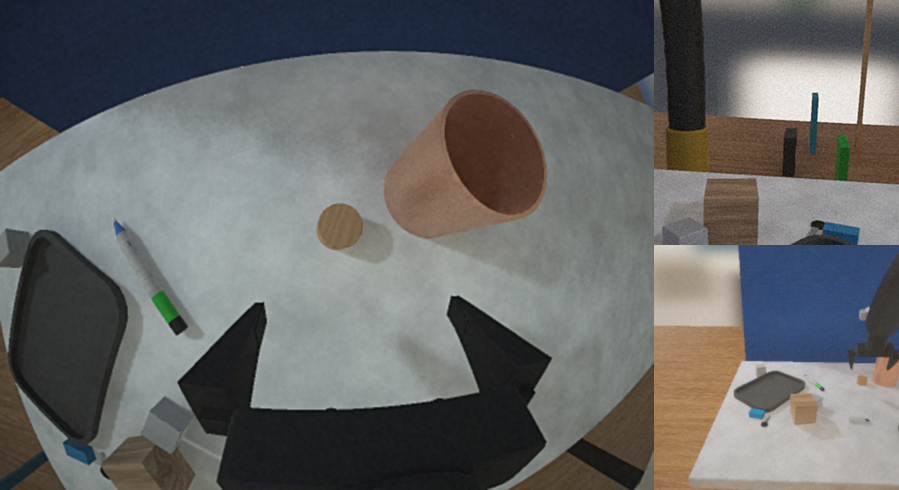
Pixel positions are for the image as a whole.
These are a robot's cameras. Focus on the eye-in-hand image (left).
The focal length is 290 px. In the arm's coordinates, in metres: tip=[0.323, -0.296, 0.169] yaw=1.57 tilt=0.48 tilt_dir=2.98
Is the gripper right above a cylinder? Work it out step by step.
Cylinder: pixel (339, 226)
Spot straight below the gripper: (339, 294)
Offset right in the image ≈ -0.003 m
Offset up in the image ≈ 0.053 m
Image right, in the arm's axes = (cos(yaw), sin(yaw)) = (cos(1.57), sin(1.57)) = (0.001, 1.000)
Image up, in the arm's axes = (-sin(yaw), cos(yaw)) = (-1.000, 0.001)
Move = offset right · image right + offset up · image up = -0.003 · (0.001, 1.000) + 0.053 · (-1.000, 0.001) = (-0.053, -0.003) m
New position = tip + move = (0.323, -0.296) + (-0.053, -0.003) = (0.270, -0.299) m
Length of the move = √((-0.053)² + (-0.003)²) = 0.053 m
Lined up (within 0.02 m)? 0.053 ≥ 0.02, so no
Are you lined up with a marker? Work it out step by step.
Marker: pixel (148, 280)
Spot straight below the gripper: (339, 294)
Offset right in the image ≈ -0.161 m
Offset up in the image ≈ 0.014 m
Image right, in the arm's axes = (cos(yaw), sin(yaw)) = (cos(1.57), sin(1.57)) = (0.001, 1.000)
Image up, in the arm's axes = (-sin(yaw), cos(yaw)) = (-1.000, 0.001)
Move = offset right · image right + offset up · image up = -0.161 · (0.001, 1.000) + 0.014 · (-1.000, 0.001) = (-0.014, -0.161) m
New position = tip + move = (0.323, -0.296) + (-0.014, -0.161) = (0.309, -0.457) m
Length of the move = √((-0.014)² + (-0.161)²) = 0.162 m
Lined up (within 0.02 m)? 0.162 ≥ 0.02, so no
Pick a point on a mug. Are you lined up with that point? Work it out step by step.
Mug: pixel (479, 160)
Spot straight below the gripper: (339, 294)
Offset right in the image ≈ 0.113 m
Offset up in the image ≈ 0.105 m
Image right, in the arm's axes = (cos(yaw), sin(yaw)) = (cos(1.57), sin(1.57)) = (0.001, 1.000)
Image up, in the arm's axes = (-sin(yaw), cos(yaw)) = (-1.000, 0.001)
Move = offset right · image right + offset up · image up = 0.113 · (0.001, 1.000) + 0.105 · (-1.000, 0.001) = (-0.105, 0.113) m
New position = tip + move = (0.323, -0.296) + (-0.105, 0.113) = (0.218, -0.183) m
Length of the move = √((-0.105)² + 0.113²) = 0.154 m
Lined up (within 0.02 m)? 0.154 ≥ 0.02, so no
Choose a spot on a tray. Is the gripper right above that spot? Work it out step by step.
Tray: pixel (65, 335)
Spot straight below the gripper: (339, 294)
Offset right in the image ≈ -0.287 m
Offset up in the image ≈ -0.048 m
Image right, in the arm's axes = (cos(yaw), sin(yaw)) = (cos(1.57), sin(1.57)) = (0.001, 1.000)
Image up, in the arm's axes = (-sin(yaw), cos(yaw)) = (-1.000, 0.001)
Move = offset right · image right + offset up · image up = -0.287 · (0.001, 1.000) + (-0.048) · (-1.000, 0.001) = (0.048, -0.287) m
New position = tip + move = (0.323, -0.296) + (0.048, -0.287) = (0.371, -0.583) m
Length of the move = √(0.048² + (-0.287)²) = 0.291 m
Lined up (within 0.02 m)? 0.291 ≥ 0.02, so no
